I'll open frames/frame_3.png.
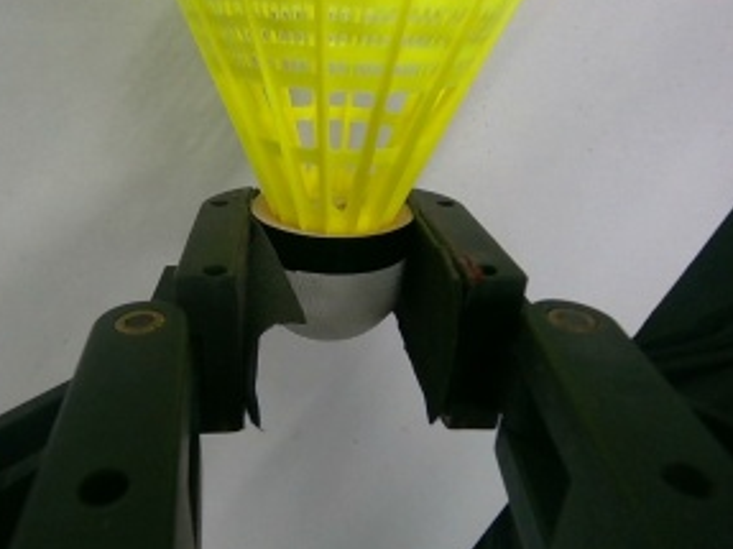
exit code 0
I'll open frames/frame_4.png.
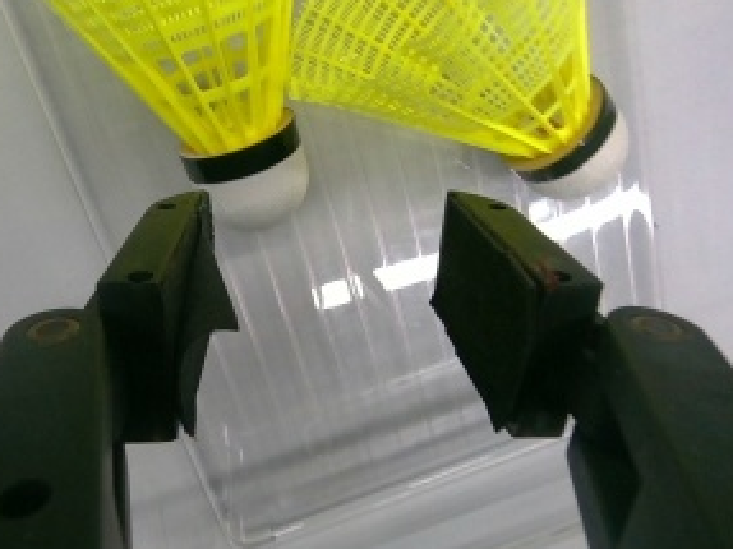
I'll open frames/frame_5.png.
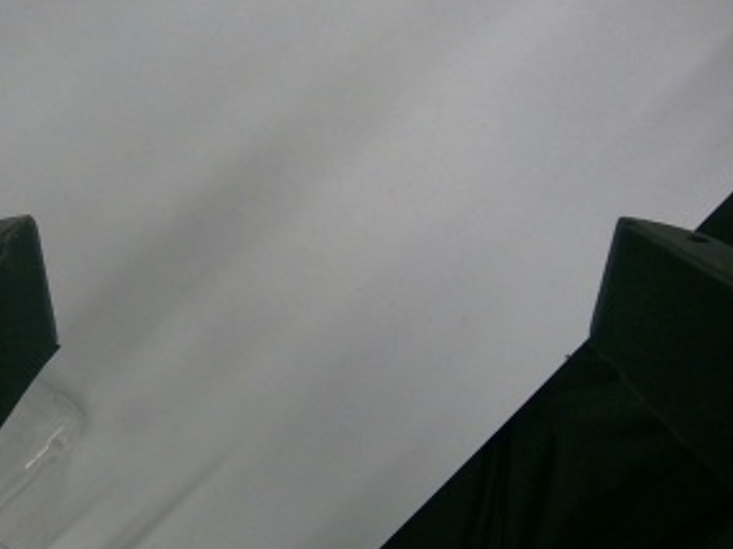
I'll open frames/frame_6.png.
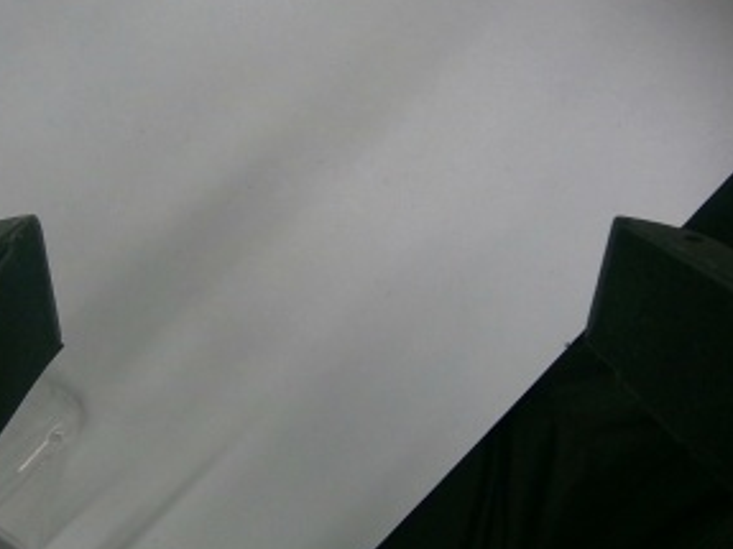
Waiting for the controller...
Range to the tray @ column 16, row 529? 16.2 cm.
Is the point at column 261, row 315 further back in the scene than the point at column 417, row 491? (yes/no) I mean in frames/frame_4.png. No.
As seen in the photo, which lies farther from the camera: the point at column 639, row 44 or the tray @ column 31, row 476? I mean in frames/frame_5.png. The point at column 639, row 44.
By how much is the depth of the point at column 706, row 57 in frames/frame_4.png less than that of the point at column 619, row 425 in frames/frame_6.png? 15.4 cm.
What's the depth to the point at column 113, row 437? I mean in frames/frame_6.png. 16.9 cm.
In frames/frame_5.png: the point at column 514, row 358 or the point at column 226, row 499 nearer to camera The point at column 226, row 499.
